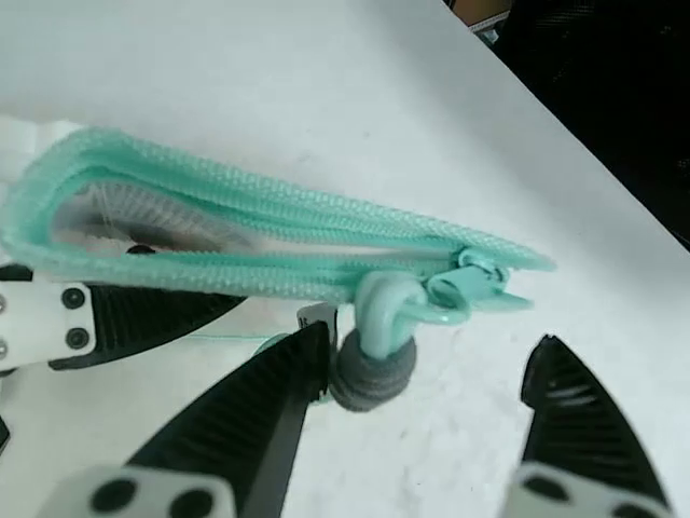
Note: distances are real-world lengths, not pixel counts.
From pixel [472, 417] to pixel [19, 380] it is 28.2 centimetres.
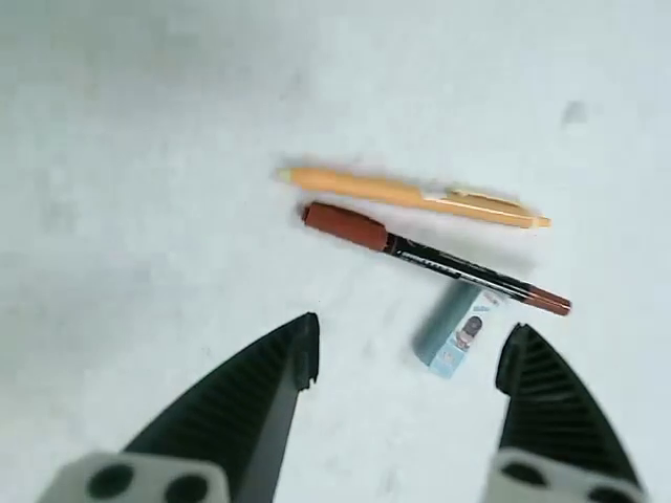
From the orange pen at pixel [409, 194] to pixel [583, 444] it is 17.5 centimetres.
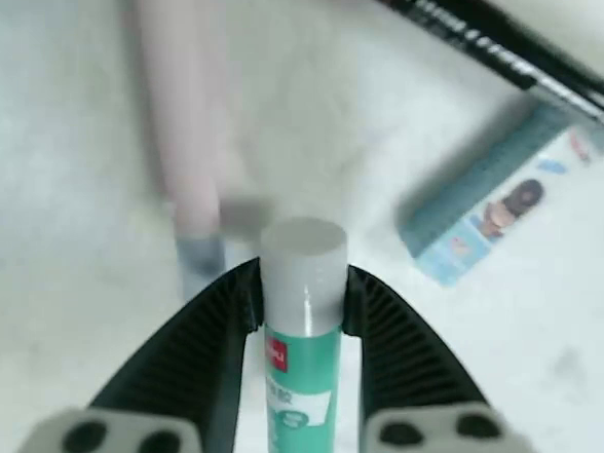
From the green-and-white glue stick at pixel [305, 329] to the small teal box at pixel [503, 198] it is 6.9 centimetres.
